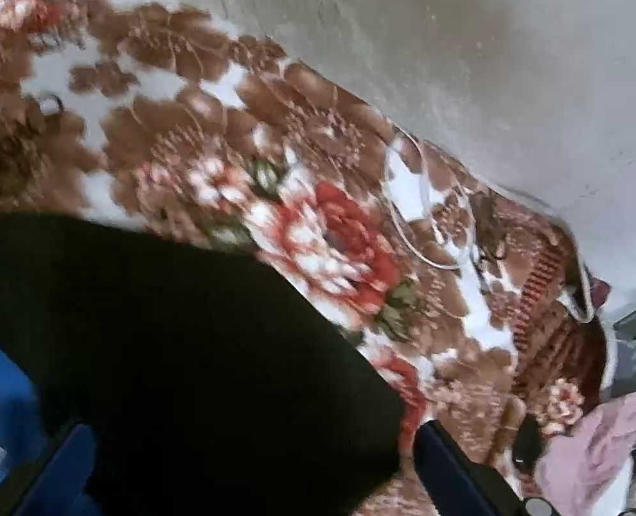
### How much distance lies between the point at (392, 336) and the point at (452, 425), point to point? Give it in cm. A rough figure will do. Reply in plain English.
They're about 13 centimetres apart.

### Give a pixel on the pale wall, and its distance along the optical axis in cm.
(512, 29), 43 centimetres

### The point at (426, 4) is less than 30 centimetres from camera, true?
no

